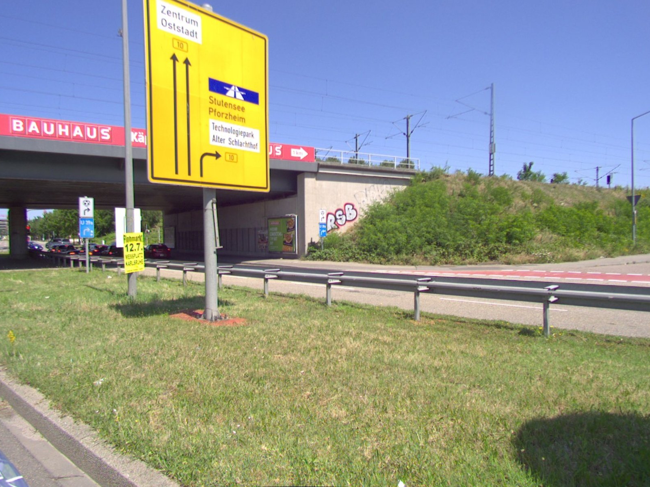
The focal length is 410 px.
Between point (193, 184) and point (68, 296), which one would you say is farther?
point (68, 296)

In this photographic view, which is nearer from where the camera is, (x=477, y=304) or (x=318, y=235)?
(x=477, y=304)

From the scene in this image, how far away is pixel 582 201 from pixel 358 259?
92.3 ft

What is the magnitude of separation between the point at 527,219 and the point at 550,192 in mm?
17804

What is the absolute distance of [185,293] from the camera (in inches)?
425

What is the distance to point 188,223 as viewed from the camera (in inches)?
1757

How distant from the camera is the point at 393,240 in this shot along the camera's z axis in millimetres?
25298

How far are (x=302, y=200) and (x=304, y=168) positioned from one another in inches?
87.7

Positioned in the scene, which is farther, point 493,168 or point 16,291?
point 493,168

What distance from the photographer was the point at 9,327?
6253 millimetres

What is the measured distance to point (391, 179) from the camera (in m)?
32.2

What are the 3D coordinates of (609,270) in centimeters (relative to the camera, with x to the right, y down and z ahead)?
(1341, 123, 1994)

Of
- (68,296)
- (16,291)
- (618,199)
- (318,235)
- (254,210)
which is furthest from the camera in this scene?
(618,199)

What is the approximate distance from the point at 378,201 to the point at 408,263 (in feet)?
29.9

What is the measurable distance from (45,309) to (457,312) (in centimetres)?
857

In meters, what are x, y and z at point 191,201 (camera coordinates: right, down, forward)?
(-11.67, -3.56, 34.82)

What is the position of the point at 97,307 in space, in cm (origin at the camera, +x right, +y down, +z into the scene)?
(-468, 127, 811)

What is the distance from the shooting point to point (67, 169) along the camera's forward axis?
22267 mm

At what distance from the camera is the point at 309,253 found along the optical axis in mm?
28213

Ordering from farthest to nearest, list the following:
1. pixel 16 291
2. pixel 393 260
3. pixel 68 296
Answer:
pixel 393 260
pixel 16 291
pixel 68 296

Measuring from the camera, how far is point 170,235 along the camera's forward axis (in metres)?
49.0

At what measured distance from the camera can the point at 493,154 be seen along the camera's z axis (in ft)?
123

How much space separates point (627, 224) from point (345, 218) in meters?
21.9
